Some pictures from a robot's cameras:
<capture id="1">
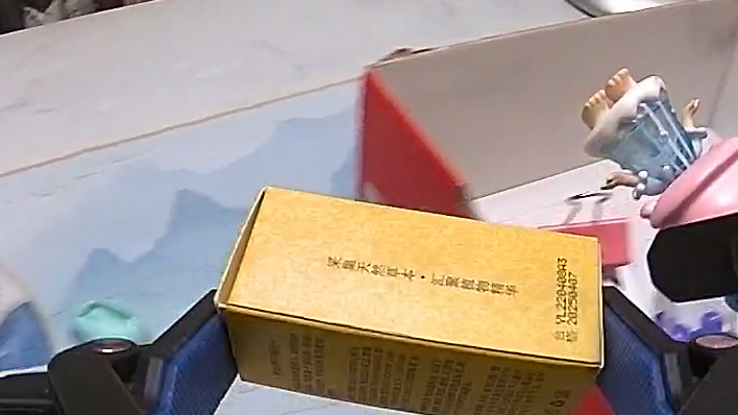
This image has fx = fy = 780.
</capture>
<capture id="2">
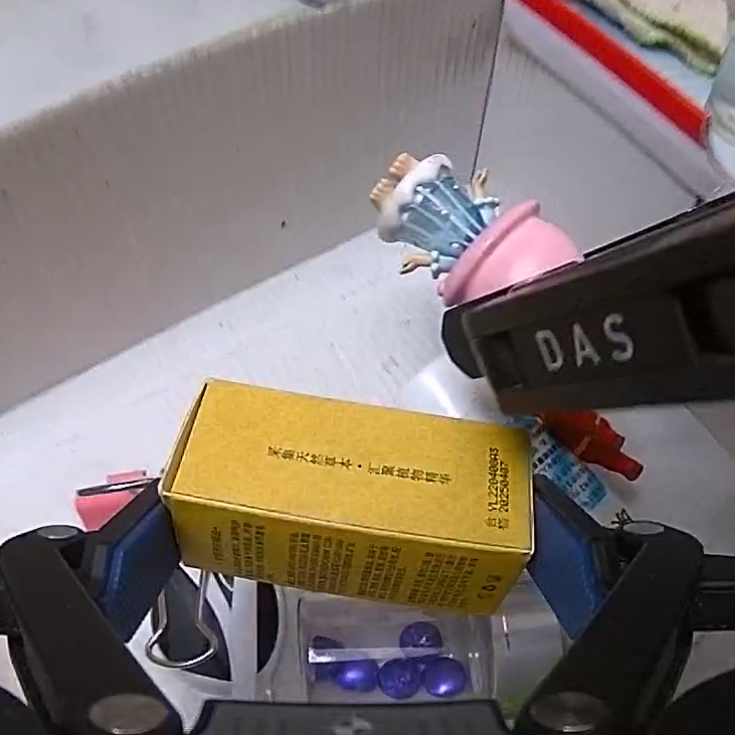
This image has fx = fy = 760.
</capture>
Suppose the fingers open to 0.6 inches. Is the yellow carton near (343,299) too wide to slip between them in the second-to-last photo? yep
